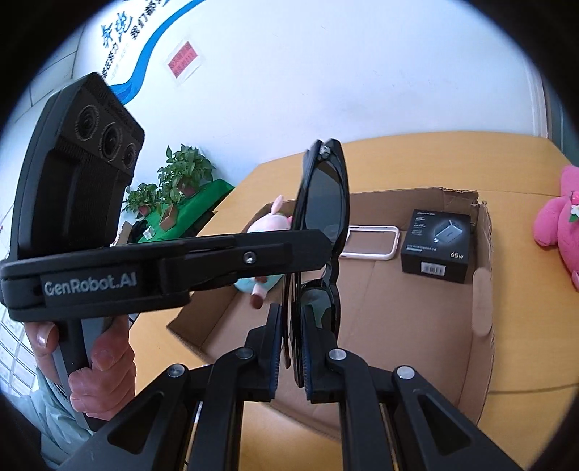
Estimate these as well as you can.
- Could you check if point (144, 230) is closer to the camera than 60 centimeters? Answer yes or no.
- no
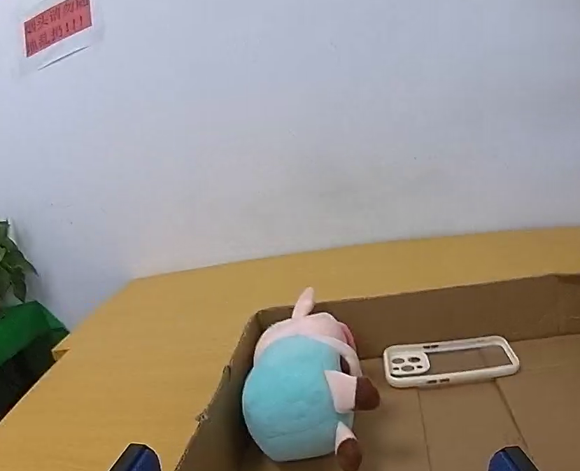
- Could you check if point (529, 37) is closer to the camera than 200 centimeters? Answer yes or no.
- yes
